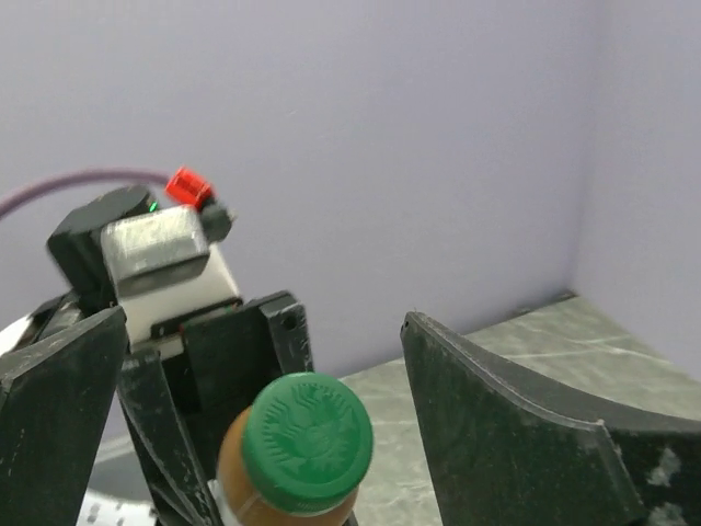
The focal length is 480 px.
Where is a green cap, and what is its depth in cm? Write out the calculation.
Location: (308, 441)
Endpoints: (242, 443), (372, 443)
Size in pixels = 372 - 242 = 130 px
True size: about 3.9 cm
Distance = focal length * true size / size in pixels = 480 * 3.9 / 130 = 14.4 cm
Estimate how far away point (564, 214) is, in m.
0.802
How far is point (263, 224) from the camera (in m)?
0.691
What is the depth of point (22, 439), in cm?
9.2
